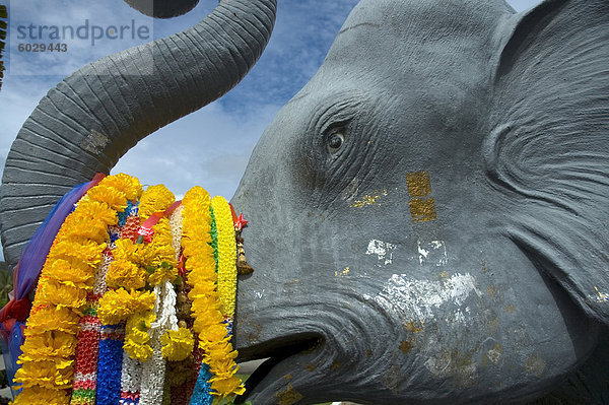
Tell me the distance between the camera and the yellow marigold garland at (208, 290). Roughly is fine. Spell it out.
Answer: One hundred twenty-two centimetres
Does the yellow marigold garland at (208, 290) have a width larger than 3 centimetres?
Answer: Yes
